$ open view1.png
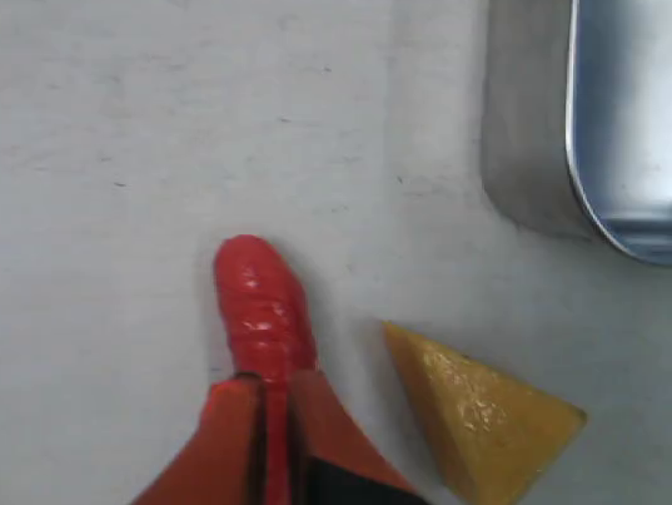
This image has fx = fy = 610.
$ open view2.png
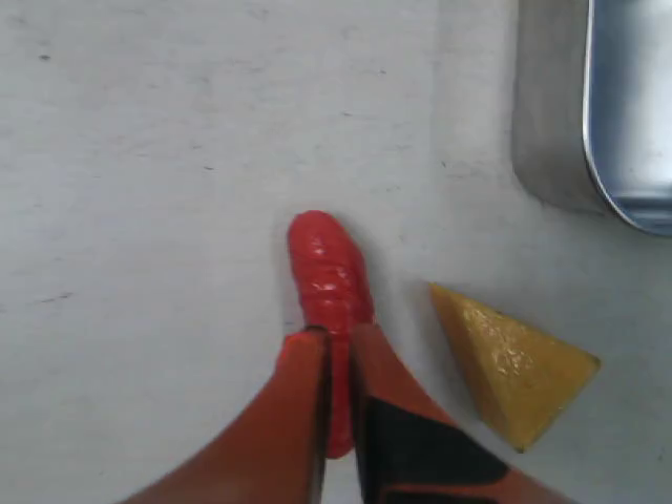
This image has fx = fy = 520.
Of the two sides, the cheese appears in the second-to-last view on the right.
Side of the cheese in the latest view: right.
